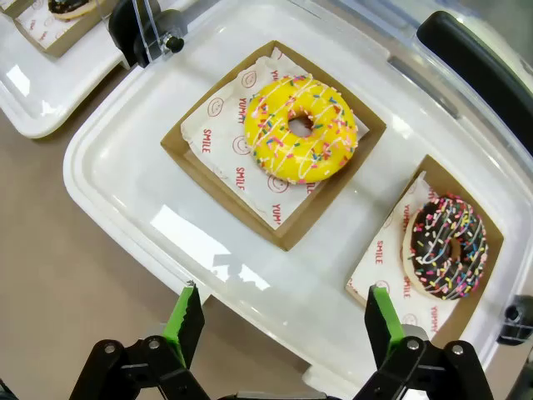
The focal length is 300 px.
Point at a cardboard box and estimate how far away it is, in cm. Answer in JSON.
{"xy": [286, 237], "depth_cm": 24.3}
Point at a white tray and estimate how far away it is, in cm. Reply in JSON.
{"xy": [122, 178], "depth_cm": 24.0}
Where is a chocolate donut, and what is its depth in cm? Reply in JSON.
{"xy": [445, 249], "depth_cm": 22.0}
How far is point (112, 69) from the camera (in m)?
0.264
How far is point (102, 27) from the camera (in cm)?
26.5
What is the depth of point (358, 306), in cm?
24.5
